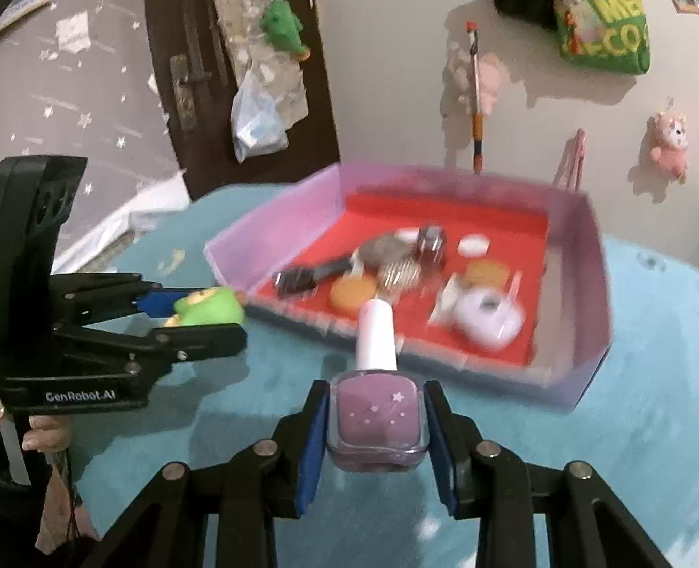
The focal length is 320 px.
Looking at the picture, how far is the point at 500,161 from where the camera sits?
3.516 ft

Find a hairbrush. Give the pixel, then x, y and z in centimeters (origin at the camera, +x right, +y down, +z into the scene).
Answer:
(305, 278), at (-3.9, -0.5, 28.0)

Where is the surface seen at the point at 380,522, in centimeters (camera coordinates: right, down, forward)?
(1.4, 12.4, 13.1)

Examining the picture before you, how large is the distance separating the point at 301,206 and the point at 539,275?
0.27 meters

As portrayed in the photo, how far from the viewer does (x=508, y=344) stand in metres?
0.20

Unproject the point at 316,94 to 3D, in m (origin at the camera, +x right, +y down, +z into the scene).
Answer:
(-0.160, -0.831, 1.207)

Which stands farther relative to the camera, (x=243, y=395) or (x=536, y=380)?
(x=243, y=395)

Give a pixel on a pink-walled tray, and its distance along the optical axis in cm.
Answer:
(587, 322), 17.4 cm

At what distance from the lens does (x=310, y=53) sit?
43.00 inches

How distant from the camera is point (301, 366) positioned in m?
0.23

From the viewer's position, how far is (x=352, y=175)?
15.65 inches

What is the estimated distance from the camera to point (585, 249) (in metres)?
0.23

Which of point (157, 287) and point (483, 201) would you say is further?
point (483, 201)

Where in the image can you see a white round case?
[487, 317]

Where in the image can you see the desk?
(658, 441)

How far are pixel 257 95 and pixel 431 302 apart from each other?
3.136 feet

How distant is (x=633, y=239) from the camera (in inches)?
34.53

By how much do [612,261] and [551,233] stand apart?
80mm

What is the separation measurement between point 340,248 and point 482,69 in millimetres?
962

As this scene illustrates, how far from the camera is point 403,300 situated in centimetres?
26.7

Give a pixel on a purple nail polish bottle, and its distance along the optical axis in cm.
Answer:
[377,415], 10.0 cm
